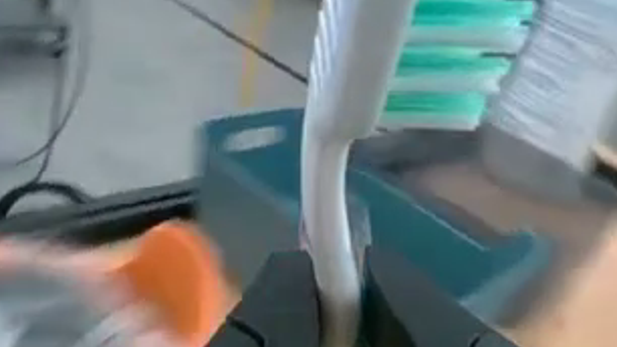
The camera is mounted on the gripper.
- i need the depth for the point at column 27, row 130
Give it in centimeters.
- Around 219.3 centimetres
- Compare the teal-and-white toothbrush at column 380, row 25 with the point at column 69, row 164: which one is closer to the camera?
- The teal-and-white toothbrush at column 380, row 25
- camera to the point at column 422, row 144 distance pls
Give it in centimeters.
- Around 60.8 centimetres
- Going by depth from the camera, is the point at column 482, row 9 the nearer one relative to the point at column 180, row 81? Answer yes or no.
- Yes
- Is the point at column 226, row 265 more in the foreground than the point at column 287, row 216? Answer yes or no.
- No
- how far away is the point at column 287, row 216 from the teal-and-white toothbrush at column 380, row 25
Give it in centimeters.
- Around 27.9 centimetres
- Estimate, in the real 3D scene, the distance from the point at column 69, row 164 to the point at column 482, row 9. Give it in centimeters.
- Around 214.0 centimetres
